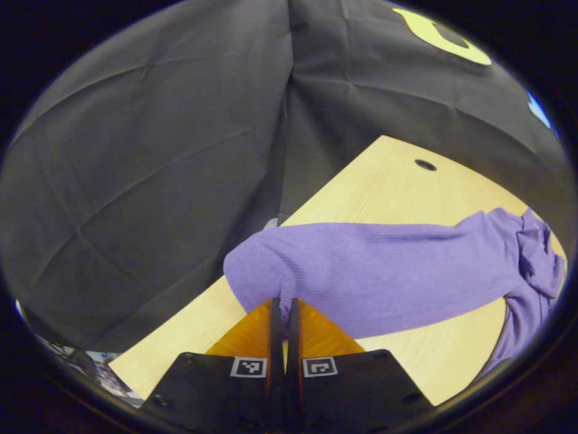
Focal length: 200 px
Q: Distance from the surface at (434, 223) to the surface at (237, 128)? (Unit: inches) Roughly is fine.
A: 26
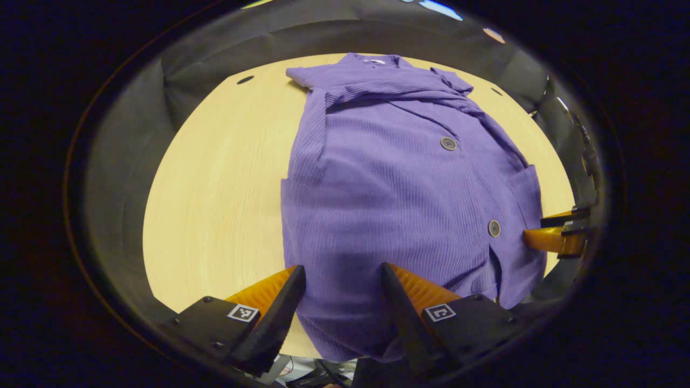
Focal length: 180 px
Q: Distance from the surface at (321, 274) to the surface at (259, 194)? (Unit: inches) Roughly is fine.
A: 5
